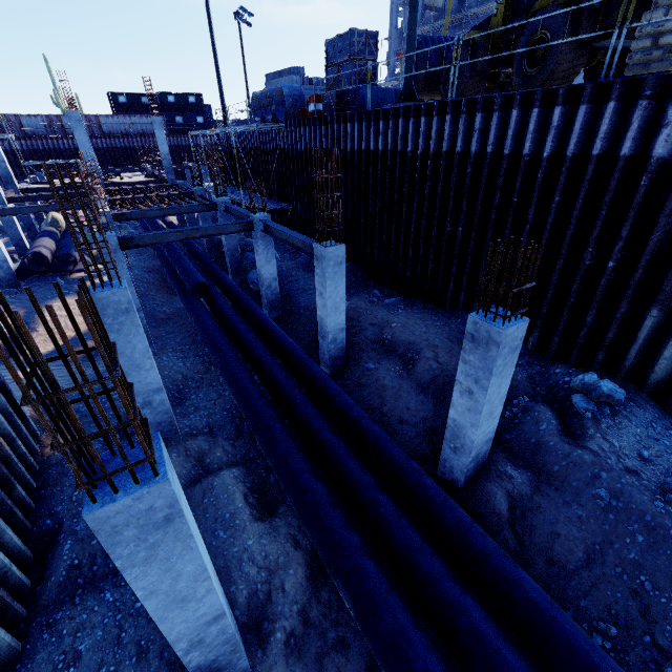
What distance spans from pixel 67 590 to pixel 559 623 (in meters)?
7.53

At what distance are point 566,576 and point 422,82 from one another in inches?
676

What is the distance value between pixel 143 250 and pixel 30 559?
985 inches

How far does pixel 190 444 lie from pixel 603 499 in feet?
28.8

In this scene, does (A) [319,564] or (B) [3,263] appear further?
(B) [3,263]

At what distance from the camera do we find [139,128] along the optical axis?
1790 inches

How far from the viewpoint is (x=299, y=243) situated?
33.4ft

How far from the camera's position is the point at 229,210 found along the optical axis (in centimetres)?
1558

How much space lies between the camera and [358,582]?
4578mm

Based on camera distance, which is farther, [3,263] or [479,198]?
[3,263]

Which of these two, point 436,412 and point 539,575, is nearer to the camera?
point 539,575

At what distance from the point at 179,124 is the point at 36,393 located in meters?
58.3

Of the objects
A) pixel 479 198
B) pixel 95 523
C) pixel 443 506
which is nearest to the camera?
pixel 95 523

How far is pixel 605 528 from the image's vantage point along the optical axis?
5.55m

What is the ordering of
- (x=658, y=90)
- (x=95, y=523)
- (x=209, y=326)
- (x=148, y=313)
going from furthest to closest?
(x=148, y=313)
(x=209, y=326)
(x=658, y=90)
(x=95, y=523)

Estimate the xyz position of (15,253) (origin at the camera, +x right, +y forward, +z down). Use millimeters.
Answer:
(-21078, 22078, -5416)

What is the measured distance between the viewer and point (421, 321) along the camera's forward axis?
1092 centimetres

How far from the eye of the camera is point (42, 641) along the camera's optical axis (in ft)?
17.1

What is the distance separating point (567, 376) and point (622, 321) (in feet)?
5.20

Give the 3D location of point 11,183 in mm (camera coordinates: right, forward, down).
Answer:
(-21686, 22422, -10195)

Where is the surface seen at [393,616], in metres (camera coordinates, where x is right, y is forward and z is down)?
(0.72, 4.22, 3.53)

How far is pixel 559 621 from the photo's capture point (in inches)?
163

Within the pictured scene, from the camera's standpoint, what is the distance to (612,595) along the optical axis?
5.17 metres
